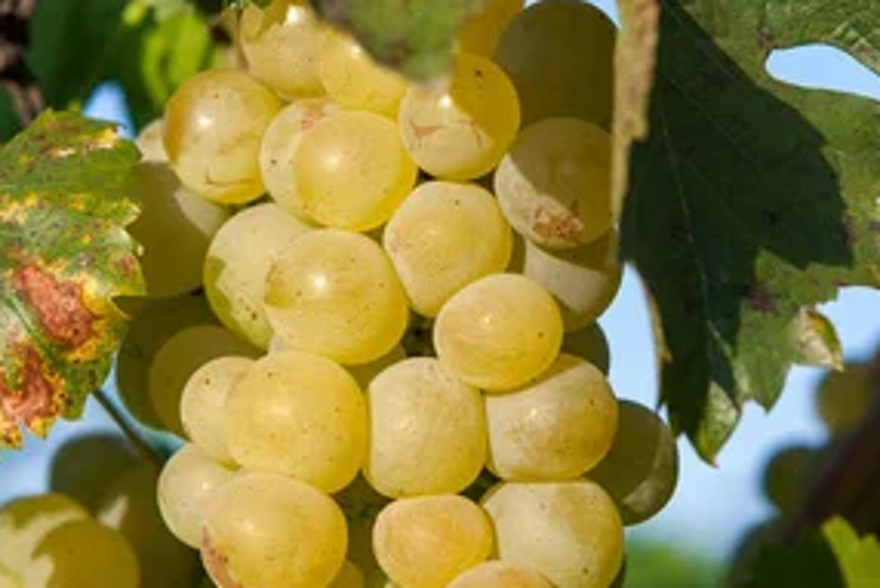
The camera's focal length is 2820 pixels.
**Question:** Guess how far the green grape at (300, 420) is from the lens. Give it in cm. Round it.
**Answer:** 34 cm

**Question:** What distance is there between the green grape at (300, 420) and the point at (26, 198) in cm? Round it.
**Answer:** 5 cm

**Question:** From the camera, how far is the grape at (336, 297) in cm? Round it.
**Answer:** 34 cm

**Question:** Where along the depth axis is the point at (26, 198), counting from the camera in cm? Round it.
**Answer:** 36 cm

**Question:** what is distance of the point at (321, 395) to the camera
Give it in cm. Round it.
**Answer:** 34 cm

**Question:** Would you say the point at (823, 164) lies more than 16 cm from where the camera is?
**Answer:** Yes

